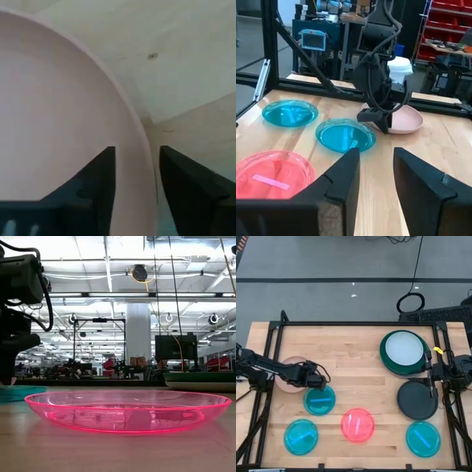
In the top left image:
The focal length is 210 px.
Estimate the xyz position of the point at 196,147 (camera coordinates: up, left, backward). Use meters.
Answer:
(-0.018, -0.049, -0.132)

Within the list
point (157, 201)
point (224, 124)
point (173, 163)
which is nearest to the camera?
point (173, 163)

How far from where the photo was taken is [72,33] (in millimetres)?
138

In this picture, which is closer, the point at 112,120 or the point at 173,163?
the point at 173,163

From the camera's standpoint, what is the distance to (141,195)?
0.12m

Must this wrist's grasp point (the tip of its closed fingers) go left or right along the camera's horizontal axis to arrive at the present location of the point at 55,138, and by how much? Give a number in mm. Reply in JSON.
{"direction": "left", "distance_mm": 48}

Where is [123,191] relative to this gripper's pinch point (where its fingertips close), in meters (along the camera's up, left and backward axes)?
(-0.023, 0.006, -0.014)

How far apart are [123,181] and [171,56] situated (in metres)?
0.08

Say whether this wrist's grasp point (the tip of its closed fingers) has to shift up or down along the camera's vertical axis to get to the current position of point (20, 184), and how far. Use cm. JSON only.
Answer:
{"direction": "down", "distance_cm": 2.1}

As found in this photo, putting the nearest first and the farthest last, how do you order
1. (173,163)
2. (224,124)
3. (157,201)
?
1. (173,163)
2. (157,201)
3. (224,124)

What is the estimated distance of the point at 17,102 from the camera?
0.13 m

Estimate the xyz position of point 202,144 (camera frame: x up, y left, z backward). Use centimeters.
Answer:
(-1.6, -5.3, -13.2)

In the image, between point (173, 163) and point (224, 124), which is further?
point (224, 124)

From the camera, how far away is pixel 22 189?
0.434ft

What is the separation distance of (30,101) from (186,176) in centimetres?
10.4

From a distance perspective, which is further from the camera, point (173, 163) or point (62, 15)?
point (62, 15)

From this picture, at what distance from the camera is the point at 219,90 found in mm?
132

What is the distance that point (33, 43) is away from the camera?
125mm

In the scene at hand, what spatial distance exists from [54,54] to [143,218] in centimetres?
10.7

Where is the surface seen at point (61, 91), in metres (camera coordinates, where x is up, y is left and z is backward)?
(0.016, 0.035, -0.131)

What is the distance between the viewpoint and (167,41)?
0.443ft

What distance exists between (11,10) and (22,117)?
62 mm

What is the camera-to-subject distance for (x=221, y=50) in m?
0.13

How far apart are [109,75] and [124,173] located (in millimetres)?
57

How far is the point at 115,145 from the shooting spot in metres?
0.12

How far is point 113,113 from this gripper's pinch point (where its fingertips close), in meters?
0.03
